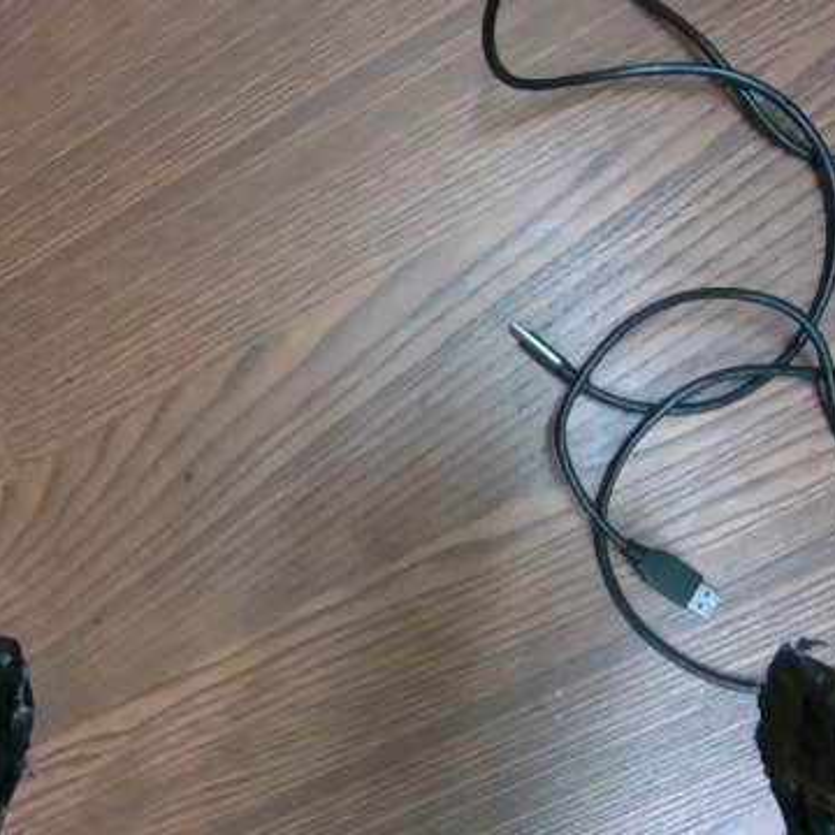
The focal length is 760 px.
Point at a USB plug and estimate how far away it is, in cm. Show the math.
Location: (669, 576)
Edges: (628, 549), (715, 607)
Span in the image = sqrt((715 - 628)**2 + (607 - 549)**2) = 105 px
True span ~ 4.4 cm
Depth = focal length * true span / span in the image = 760 * 4.4 / 105 = 31.8 cm
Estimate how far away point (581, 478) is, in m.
0.34
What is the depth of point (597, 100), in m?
0.34
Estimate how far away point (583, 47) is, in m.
0.34
